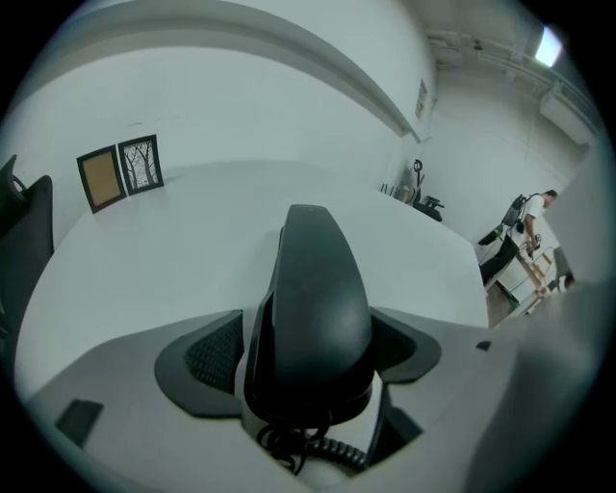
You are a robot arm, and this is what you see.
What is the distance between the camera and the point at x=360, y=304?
Close to 3.6 inches.
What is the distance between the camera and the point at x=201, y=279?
Close to 4.8 inches.
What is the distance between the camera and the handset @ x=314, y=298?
Close to 3.5 inches.
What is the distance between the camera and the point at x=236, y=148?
Close to 22.1 inches.
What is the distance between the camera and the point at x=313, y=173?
Close to 22.2 inches.
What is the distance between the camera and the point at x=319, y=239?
Close to 4.7 inches.
